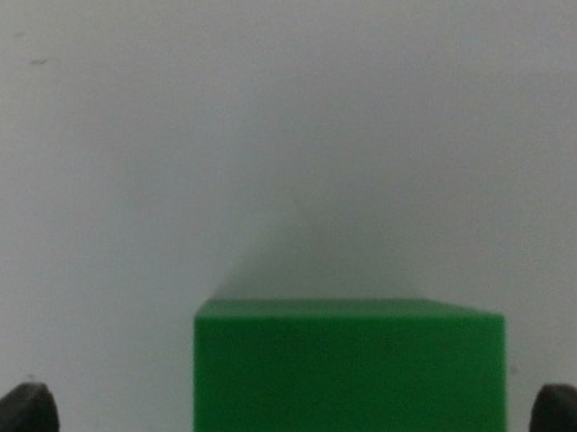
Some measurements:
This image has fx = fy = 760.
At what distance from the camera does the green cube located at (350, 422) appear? around 0.120 meters
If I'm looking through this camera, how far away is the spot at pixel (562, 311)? around 0.166 meters
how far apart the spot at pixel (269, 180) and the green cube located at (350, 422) around 0.060 meters
